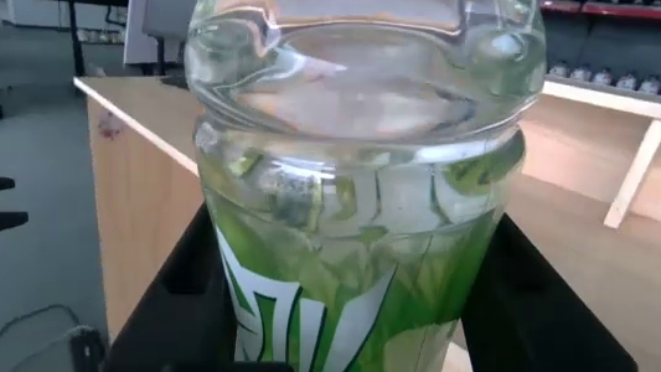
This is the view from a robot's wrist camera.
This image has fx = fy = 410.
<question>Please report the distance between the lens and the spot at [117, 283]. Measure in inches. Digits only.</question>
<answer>48.1</answer>
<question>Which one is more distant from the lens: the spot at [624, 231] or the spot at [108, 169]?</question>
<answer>spot at [108, 169]</answer>
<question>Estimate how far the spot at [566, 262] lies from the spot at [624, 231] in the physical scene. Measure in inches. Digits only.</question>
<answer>7.3</answer>
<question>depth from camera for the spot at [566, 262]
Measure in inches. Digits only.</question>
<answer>19.2</answer>
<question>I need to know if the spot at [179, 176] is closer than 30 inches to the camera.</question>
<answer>no</answer>
